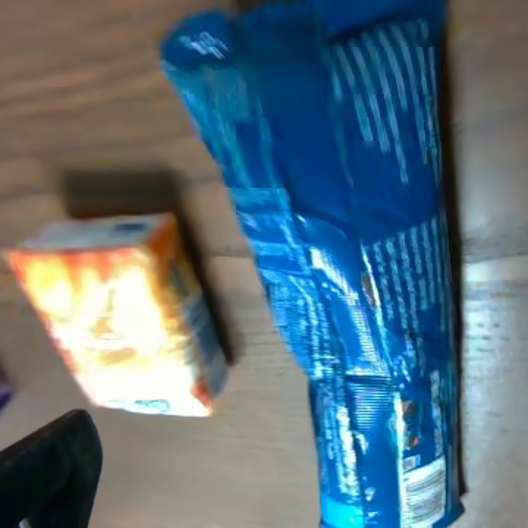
Query: On a slide of this picture viewed from its printed side, which way from the orange packet at <103, 272> is the blue packet at <302, 75>, right or left?
A) right
B) left
Result: A
Query: Which is nearer to bumping into the bottom border of the picture: the orange packet at <103, 272> or the blue packet at <302, 75>?
A) the orange packet
B) the blue packet
Result: A
Query: Tearing strips off a print of this image starting at its top, which of the blue packet at <302, 75> or the orange packet at <103, 272> is torn away first?
A) the orange packet
B) the blue packet
Result: B
Query: If you scanned the image starting at its left edge, which would you reach last, the orange packet at <103, 272> or the blue packet at <302, 75>?
A) the orange packet
B) the blue packet
Result: B
